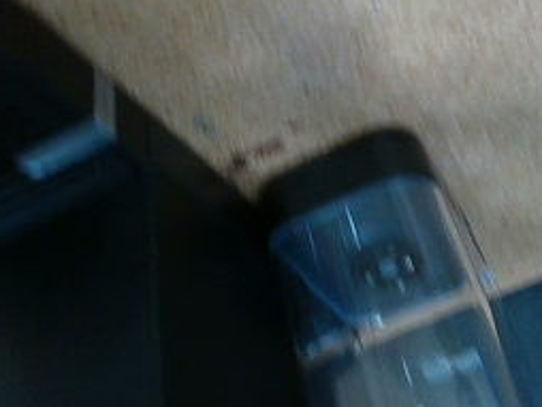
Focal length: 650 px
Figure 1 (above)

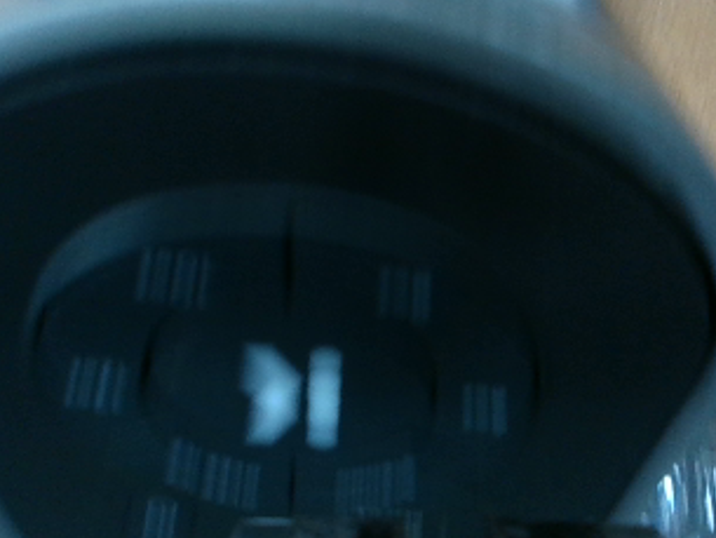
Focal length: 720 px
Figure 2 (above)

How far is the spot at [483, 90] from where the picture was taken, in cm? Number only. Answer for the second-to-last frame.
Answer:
26.4
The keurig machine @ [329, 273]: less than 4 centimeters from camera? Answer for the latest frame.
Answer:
No.
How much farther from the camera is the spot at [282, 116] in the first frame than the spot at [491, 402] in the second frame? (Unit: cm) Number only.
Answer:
16.0
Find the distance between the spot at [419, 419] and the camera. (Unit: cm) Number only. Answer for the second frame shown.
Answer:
10.1
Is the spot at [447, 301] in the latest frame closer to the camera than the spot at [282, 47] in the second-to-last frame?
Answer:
Yes.
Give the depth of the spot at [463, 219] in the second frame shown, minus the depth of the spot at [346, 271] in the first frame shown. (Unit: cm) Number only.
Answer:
-21.3
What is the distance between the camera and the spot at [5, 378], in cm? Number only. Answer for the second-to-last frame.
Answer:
20.5
